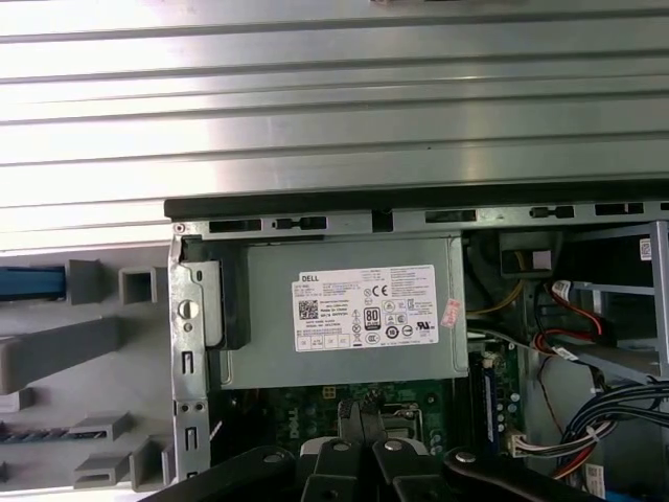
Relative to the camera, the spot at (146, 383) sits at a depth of 36.8 cm.
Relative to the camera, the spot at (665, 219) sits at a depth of 22.0 cm.
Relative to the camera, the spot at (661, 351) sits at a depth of 22.1 cm.
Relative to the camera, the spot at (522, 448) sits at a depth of 33.6 cm.
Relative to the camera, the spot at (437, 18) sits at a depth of 38.7 cm.
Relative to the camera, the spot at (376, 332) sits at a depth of 22.3 cm.
